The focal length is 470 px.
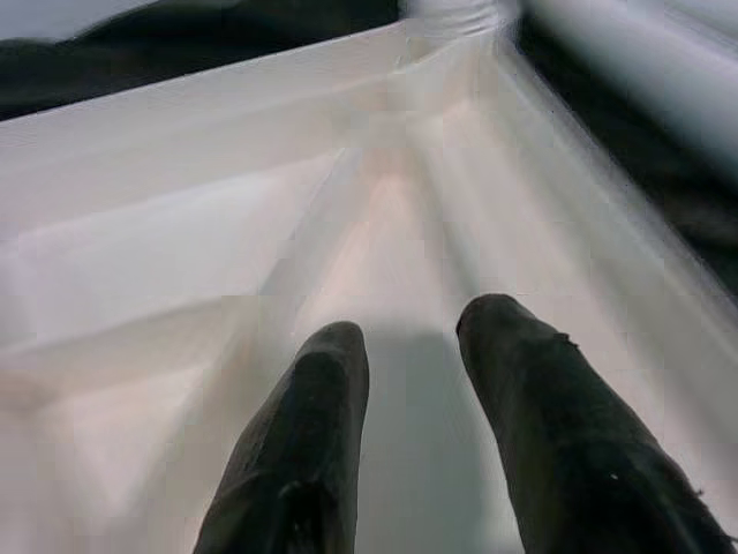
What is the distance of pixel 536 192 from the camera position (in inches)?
5.85

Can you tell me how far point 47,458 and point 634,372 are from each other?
152 millimetres

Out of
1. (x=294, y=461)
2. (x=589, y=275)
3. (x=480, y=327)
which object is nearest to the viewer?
(x=294, y=461)

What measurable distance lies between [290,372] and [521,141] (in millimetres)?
124

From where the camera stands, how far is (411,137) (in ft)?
0.551

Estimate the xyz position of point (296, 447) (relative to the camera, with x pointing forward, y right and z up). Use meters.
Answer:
(0.062, -0.010, -0.022)

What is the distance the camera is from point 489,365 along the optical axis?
0.274ft

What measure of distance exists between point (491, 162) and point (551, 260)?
0.146 ft

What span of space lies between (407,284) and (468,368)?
0.155 feet

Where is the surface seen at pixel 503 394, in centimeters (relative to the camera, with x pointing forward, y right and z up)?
(7.6, 2.1, -1.9)

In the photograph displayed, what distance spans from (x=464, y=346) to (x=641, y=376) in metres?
0.046

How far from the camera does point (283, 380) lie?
0.248 ft

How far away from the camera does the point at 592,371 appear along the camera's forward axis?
0.228 ft

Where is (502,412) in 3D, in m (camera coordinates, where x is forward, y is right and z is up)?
(0.076, 0.021, -0.022)

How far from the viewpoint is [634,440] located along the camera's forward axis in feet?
0.194

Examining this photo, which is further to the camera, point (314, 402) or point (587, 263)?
point (587, 263)

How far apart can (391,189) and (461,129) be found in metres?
0.036

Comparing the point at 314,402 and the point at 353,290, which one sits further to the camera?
the point at 353,290

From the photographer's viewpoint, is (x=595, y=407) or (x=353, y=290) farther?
(x=353, y=290)

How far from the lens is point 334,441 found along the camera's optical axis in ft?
0.207

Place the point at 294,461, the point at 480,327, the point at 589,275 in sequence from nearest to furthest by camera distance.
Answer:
the point at 294,461, the point at 480,327, the point at 589,275

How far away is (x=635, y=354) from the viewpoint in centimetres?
11.1

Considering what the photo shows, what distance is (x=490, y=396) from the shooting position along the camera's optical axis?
8.2 centimetres
